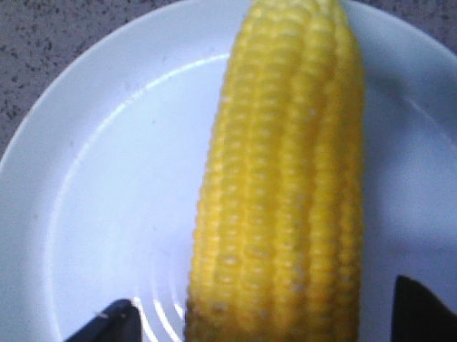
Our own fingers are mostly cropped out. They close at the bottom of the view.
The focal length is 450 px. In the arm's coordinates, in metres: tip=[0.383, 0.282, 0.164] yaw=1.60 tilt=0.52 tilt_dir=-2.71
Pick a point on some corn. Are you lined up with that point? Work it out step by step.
Corn: pixel (277, 227)
Going straight down, the gripper lands at: (272, 329)
Error right in the picture ~ 0.005 m
Error up in the picture ~ 0.025 m
Picture right, in the arm's axes = (cos(yaw), sin(yaw)) = (cos(1.60), sin(1.60)) = (-0.029, 1.000)
Picture up, in the arm's axes = (-sin(yaw), cos(yaw)) = (-1.000, -0.029)
Move = error right * picture right + error up * picture up = 0.005 * (-0.029, 1.000) + 0.025 * (-1.000, -0.029) = (-0.025, 0.004) m
Goal = tip + move = (0.383, 0.282) + (-0.025, 0.004) = (0.358, 0.286) m
Distance to move = sqrt((-0.025)**2 + 0.004**2) = 0.025 m
Lined up (within 0.02 m)? 0.025 >= 0.02, so no
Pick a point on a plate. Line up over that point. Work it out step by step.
Plate: pixel (83, 208)
Going straight down, the gripper lands at: (272, 329)
Error right in the picture ~ -0.078 m
Error up in the picture ~ 0.038 m
Picture right, in the arm's axes = (cos(yaw), sin(yaw)) = (cos(1.60), sin(1.60)) = (-0.029, 1.000)
Picture up, in the arm's axes = (-sin(yaw), cos(yaw)) = (-1.000, -0.029)
Move = error right * picture right + error up * picture up = -0.078 * (-0.029, 1.000) + 0.038 * (-1.000, -0.029) = (-0.036, -0.079) m
Goal = tip + move = (0.383, 0.282) + (-0.036, -0.079) = (0.347, 0.203) m
Distance to move = sqrt((-0.036)**2 + (-0.079)**2) = 0.087 m
Lined up already (within 0.02 m)? 0.087 >= 0.02, so no
